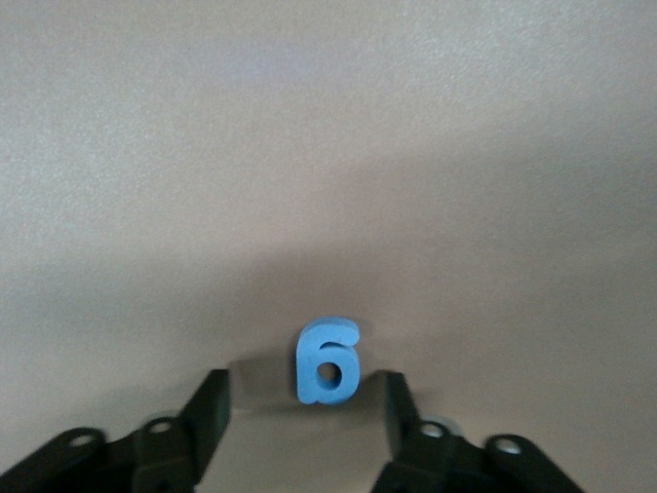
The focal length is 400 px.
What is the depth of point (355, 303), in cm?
14.7
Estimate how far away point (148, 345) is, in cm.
15.3
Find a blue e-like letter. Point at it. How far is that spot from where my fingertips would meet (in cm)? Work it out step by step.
Where the fingertips would meet: pixel (306, 401), depth ≈ 16.4 cm
Blue e-like letter: pixel (326, 339), depth ≈ 14.3 cm
Ahead = object depth − fingertip depth = 14.3 − 16.4 = -2.1 cm
Right of the fingertips ≈ 0.9 cm
Down from the fingertips ≈ -3.0 cm
Distance = √(ahead² + right² + down²) = √((-2.1)² + 0.9² + (-3.0)²) = 3.8 cm
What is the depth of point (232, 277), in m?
0.146
